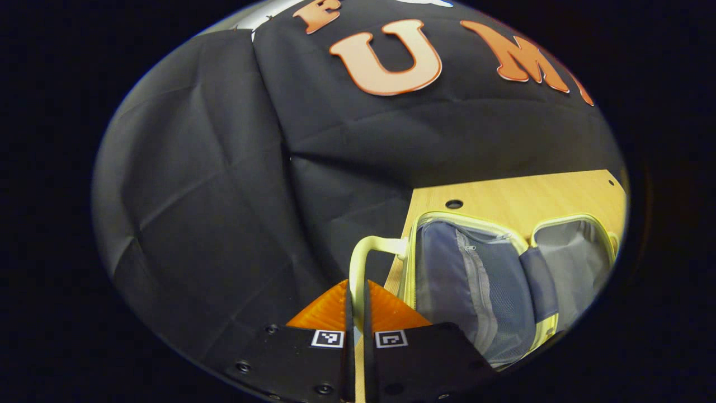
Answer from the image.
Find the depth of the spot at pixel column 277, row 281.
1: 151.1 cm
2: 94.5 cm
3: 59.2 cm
3
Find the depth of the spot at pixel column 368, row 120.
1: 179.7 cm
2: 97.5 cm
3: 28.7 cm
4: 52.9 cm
4
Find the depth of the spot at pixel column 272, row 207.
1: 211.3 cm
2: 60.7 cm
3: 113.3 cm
2
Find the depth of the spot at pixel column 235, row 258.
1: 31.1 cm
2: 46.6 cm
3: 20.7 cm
2
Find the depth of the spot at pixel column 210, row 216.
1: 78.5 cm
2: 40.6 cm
2
